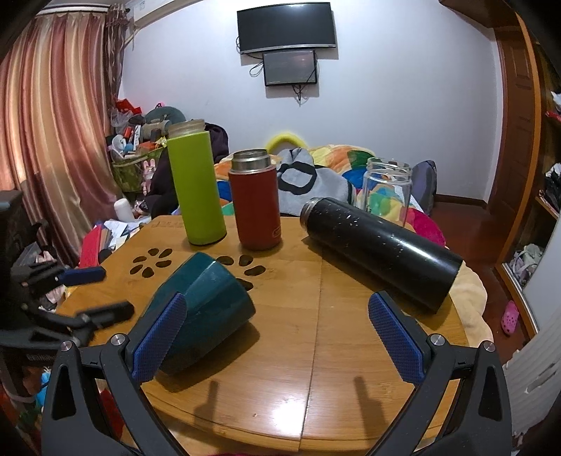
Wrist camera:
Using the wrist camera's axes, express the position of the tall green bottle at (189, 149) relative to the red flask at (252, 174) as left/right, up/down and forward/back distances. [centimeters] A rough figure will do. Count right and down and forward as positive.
(-9, -4, 1)

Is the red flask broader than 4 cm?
Yes

